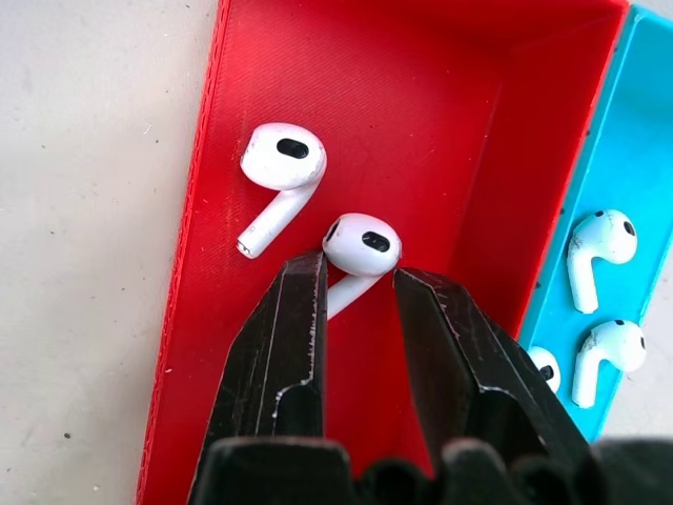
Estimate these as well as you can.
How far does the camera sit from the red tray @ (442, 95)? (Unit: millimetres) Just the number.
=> 106
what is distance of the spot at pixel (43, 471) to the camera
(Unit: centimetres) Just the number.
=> 10.5
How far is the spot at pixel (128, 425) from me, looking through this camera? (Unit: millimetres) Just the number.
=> 108
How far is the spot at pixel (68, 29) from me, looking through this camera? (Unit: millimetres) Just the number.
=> 88
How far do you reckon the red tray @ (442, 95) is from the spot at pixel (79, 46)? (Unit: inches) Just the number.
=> 3.3
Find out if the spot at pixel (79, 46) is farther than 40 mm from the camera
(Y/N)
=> Y.
